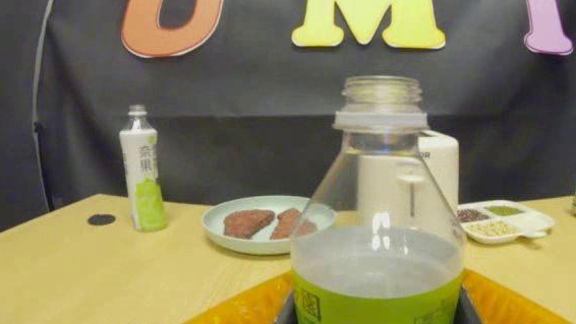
the point at (276, 323) distance from lens: 106 millimeters
far object the point at (186, 3) vs the point at (248, 227): the point at (186, 3)
the point at (195, 9) vs the point at (449, 140) closest: the point at (449, 140)
the point at (530, 147) to the point at (449, 140) dist: 457 millimeters
distance from camera to the point at (205, 61): 712 millimeters
distance camera to the point at (530, 147): 619 millimeters
Euclidean distance the point at (205, 61) to the point at (195, 9): 164 millimeters
spatial distance the point at (186, 3) to the point at (276, 323): 831 millimeters
